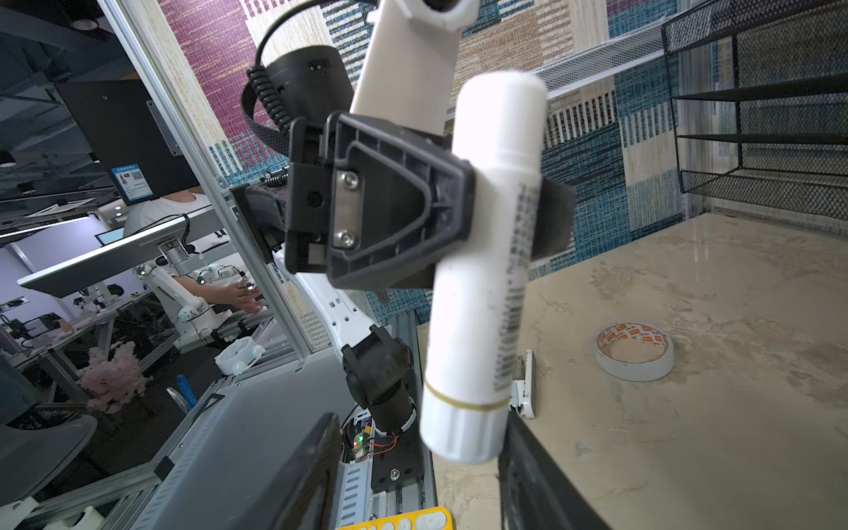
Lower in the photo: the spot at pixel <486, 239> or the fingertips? the fingertips
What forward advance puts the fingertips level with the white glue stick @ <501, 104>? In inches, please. roughly 0.6in
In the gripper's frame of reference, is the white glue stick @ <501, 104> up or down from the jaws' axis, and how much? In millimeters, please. 87mm up
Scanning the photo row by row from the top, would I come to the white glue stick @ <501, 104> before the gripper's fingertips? yes
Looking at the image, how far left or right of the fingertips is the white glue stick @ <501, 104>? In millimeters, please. 20mm right
